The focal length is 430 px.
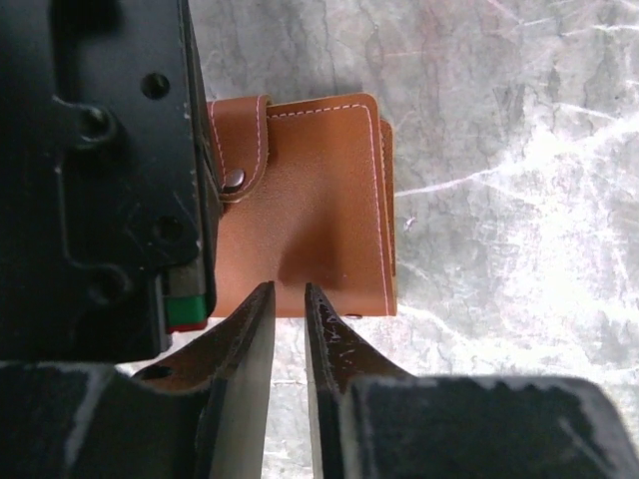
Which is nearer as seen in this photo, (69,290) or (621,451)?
(621,451)

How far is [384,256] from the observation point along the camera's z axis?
0.14 meters

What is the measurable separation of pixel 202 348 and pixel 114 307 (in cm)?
3.5

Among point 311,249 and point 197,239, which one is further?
point 311,249

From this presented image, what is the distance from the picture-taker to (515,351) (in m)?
0.17

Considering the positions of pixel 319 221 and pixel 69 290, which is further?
pixel 319 221

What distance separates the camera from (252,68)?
0.494 ft

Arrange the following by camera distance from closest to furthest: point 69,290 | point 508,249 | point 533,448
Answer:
point 533,448, point 69,290, point 508,249

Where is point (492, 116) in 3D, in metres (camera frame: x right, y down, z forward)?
(0.057, -0.041, 0.143)

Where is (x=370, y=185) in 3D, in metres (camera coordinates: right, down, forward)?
(0.016, -0.017, 0.134)

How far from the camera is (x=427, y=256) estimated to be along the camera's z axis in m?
0.16

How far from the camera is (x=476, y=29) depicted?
0.446 feet

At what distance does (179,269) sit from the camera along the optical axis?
61mm

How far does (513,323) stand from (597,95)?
84 mm

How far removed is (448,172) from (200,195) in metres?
0.10

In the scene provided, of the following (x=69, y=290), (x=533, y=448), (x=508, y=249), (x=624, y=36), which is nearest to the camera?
(x=533, y=448)

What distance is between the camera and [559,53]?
5.30 inches

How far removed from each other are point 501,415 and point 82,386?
0.104 feet

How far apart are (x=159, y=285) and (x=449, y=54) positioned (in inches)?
4.81

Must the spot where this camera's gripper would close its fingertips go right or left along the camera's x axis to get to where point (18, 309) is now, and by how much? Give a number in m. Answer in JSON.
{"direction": "left", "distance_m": 0.026}

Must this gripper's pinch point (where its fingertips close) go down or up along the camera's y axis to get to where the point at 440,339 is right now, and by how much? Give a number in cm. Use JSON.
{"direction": "down", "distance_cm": 2.1}

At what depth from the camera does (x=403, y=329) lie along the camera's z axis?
0.17 metres

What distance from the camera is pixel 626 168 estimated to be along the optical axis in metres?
0.14

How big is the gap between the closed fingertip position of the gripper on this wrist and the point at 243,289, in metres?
0.02

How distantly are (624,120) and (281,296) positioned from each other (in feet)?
0.41

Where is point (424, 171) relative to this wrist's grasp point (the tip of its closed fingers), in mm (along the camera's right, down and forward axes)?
(47, -42, 4)

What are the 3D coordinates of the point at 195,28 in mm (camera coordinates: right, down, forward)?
(-43, -74, 149)
